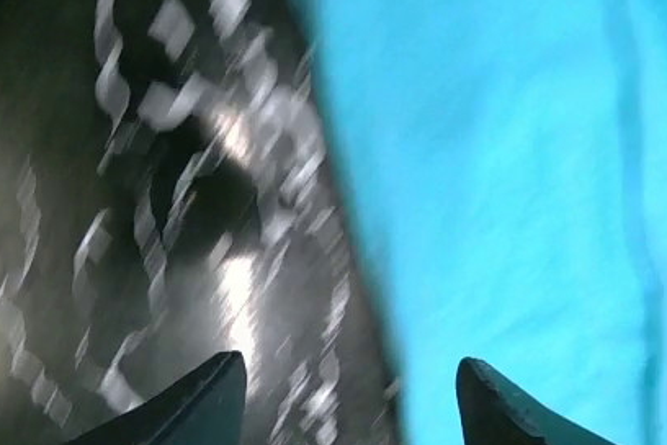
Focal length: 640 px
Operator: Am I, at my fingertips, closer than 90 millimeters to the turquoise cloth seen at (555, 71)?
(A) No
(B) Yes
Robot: A
